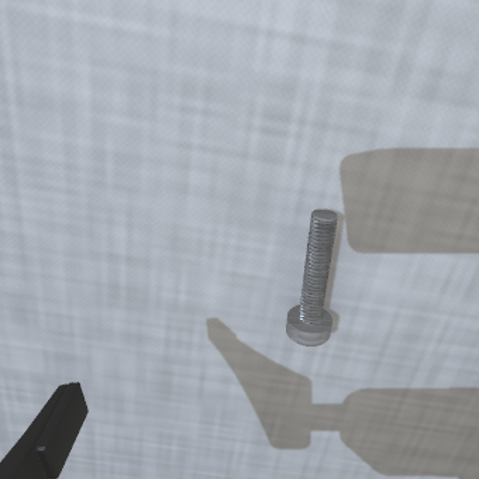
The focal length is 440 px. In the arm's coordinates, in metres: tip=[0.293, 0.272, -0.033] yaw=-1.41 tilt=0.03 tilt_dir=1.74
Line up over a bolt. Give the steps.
Bolt: at (310, 314)
Going straight down, the gripper lands at: (313, 282)
Gap right in the picture ~ -0.001 m
Gap up in the picture ~ -0.012 m
Picture right, in the arm's axes = (cos(yaw), sin(yaw)) = (cos(-1.41), sin(-1.41)) = (0.160, -0.987)
Picture up, in the arm's axes = (-sin(yaw), cos(yaw)) = (0.987, 0.160)
Move = gap right * picture right + gap up * picture up = -0.001 * (0.160, -0.987) + (-0.012) * (0.987, 0.160) = (-0.012, -0.001) m
Goal = tip + move = (0.293, 0.272) + (-0.012, -0.001) = (0.281, 0.271) m
Distance to move = sqrt((-0.012)**2 + (-0.001)**2) = 0.012 m
Lined up before moving (within 0.02 m)? 0.012 < 0.02, so yes
